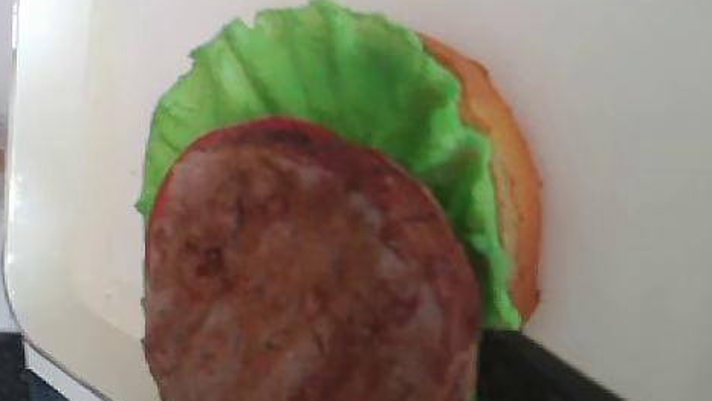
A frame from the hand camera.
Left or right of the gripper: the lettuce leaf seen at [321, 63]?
right

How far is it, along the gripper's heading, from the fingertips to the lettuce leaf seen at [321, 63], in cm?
8 centimetres

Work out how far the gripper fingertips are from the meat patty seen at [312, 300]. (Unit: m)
0.04 metres

